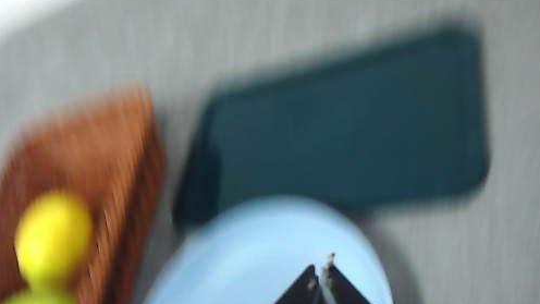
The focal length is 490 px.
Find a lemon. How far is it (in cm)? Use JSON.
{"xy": [54, 228], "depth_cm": 40.8}
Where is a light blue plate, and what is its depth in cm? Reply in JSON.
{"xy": [231, 270], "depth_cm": 37.2}
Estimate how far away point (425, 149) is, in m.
0.34
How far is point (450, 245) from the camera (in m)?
0.31
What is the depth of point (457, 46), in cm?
37.2
